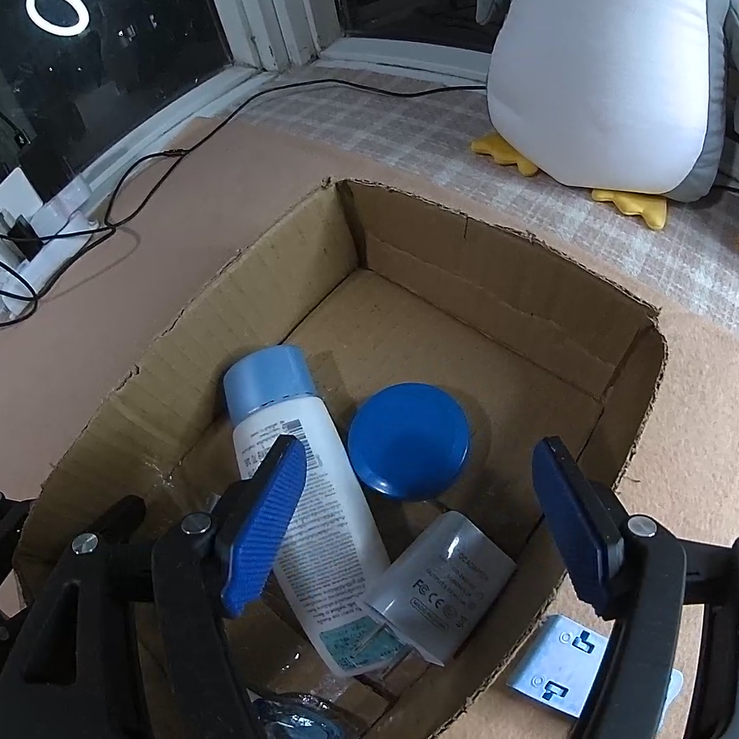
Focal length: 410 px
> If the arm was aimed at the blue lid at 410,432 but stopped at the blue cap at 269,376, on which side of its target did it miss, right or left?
Left
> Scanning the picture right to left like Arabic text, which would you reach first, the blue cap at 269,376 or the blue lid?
The blue lid
